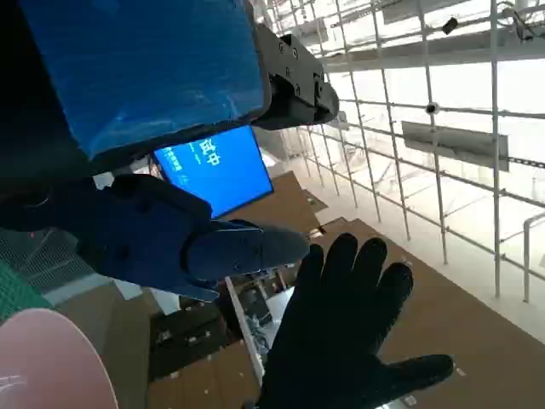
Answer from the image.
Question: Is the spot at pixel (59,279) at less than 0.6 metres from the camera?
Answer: Nope

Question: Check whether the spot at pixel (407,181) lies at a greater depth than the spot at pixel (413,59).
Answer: Yep

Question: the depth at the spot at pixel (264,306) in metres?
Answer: Roughly 2.94 metres

